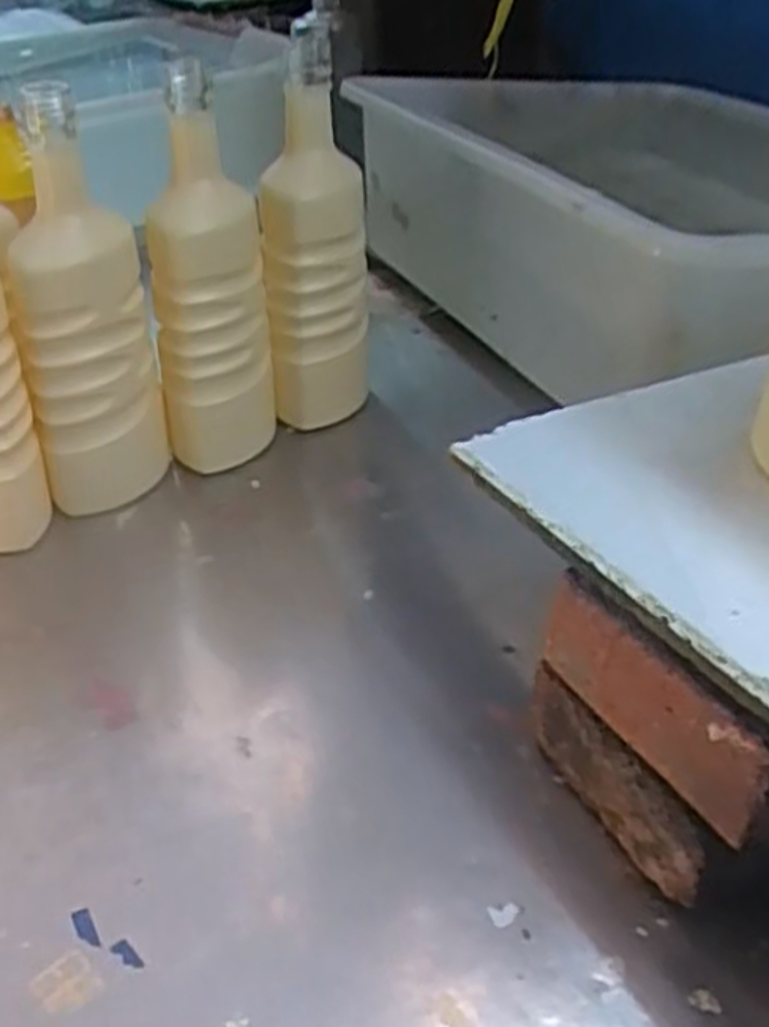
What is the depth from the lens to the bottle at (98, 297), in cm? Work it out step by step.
Edge pixels: (40, 82), (112, 509)
Actual size across the line of sight ≈ 27.5 cm
Size in the image = sqrt((112 - 40)^2 + (509 - 82)^2) = 433 px
Focal length ≈ 980 px
Distance = focal length * actual size / size in the image = 980 * 27.5 / 433 = 62.2 cm
